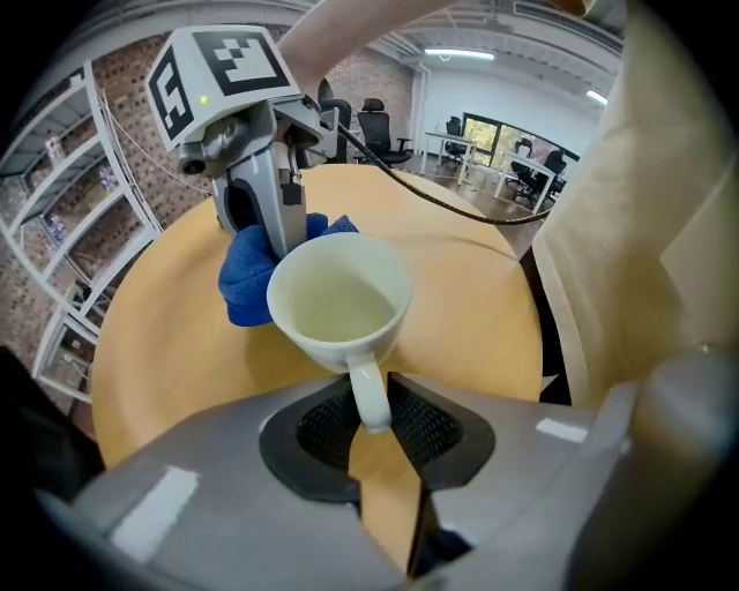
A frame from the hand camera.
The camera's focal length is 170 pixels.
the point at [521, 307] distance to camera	18.9cm
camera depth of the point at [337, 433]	7.2cm
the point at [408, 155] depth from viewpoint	232.8cm
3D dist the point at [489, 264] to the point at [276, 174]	28.4cm
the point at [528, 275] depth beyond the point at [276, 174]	12.7cm
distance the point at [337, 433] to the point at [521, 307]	24.9cm
